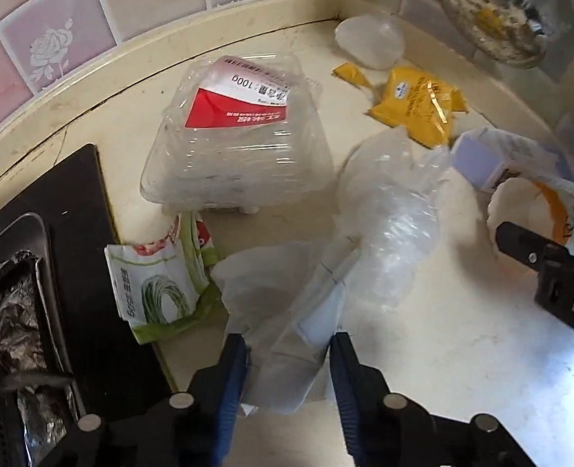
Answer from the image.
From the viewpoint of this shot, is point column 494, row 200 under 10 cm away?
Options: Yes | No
No
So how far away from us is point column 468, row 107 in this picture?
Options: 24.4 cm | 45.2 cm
24.4 cm
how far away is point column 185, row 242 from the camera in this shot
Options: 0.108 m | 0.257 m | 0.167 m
0.167 m
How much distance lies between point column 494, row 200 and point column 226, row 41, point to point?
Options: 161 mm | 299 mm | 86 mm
299 mm
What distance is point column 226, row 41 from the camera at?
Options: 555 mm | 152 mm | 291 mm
291 mm
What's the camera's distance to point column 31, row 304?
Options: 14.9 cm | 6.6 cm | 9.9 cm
14.9 cm
